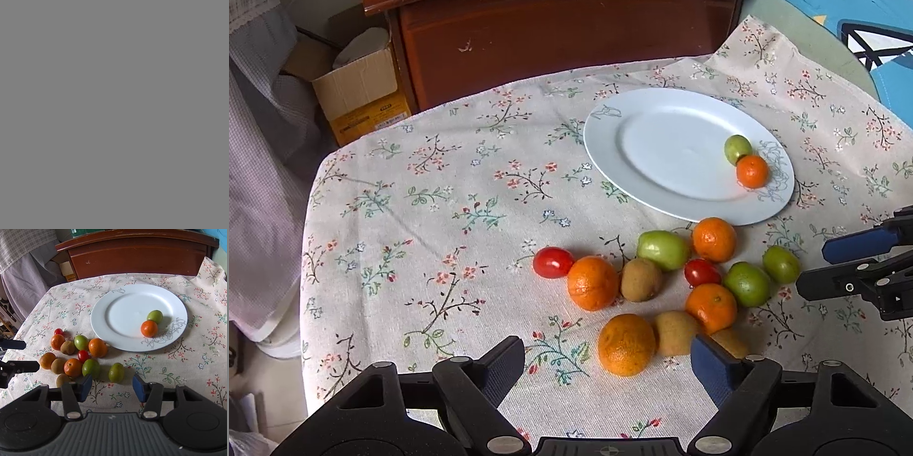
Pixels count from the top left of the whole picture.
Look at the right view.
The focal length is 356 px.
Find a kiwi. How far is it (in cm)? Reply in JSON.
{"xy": [676, 332], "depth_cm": 19.0}
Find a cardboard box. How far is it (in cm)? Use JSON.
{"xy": [357, 88], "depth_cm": 35.2}
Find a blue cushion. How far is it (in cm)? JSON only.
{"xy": [870, 22], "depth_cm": 25.2}
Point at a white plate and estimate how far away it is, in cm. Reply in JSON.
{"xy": [657, 184], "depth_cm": 28.3}
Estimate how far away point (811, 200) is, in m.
0.299
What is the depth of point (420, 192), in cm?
27.0
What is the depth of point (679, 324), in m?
0.191
